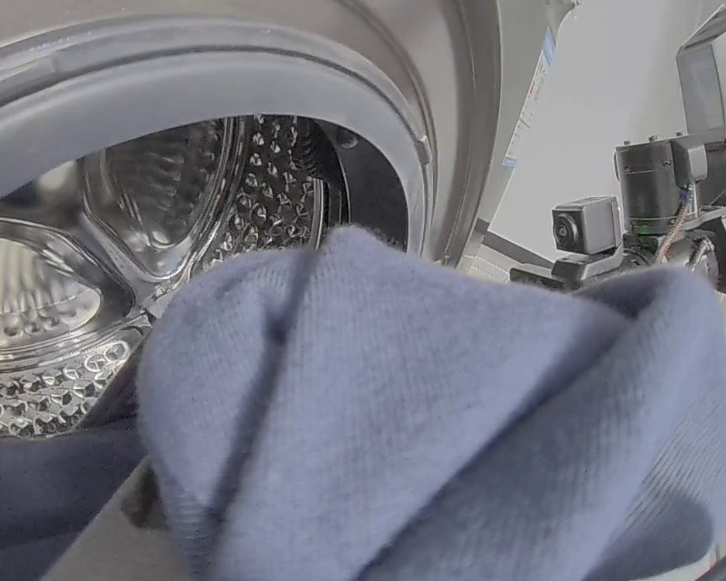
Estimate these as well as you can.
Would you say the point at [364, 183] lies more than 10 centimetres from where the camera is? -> yes
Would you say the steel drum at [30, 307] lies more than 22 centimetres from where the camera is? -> yes
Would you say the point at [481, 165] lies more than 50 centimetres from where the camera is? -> no
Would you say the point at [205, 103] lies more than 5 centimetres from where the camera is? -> yes
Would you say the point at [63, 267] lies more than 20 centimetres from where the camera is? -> yes
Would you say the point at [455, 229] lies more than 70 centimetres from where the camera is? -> no
